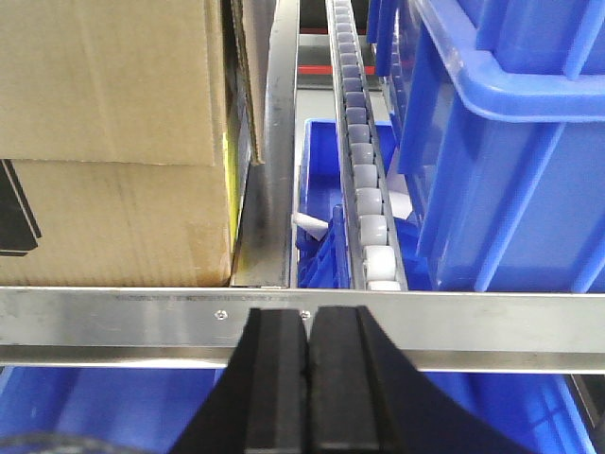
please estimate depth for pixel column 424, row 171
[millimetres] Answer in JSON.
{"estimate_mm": 397}
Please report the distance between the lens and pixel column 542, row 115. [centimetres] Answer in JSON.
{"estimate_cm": 21.2}
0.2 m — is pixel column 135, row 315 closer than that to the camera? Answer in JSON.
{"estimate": false}
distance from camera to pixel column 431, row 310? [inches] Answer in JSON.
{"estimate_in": 13.1}
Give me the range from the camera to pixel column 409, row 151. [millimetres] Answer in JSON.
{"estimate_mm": 423}
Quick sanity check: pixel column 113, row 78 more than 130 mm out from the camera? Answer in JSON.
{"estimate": true}
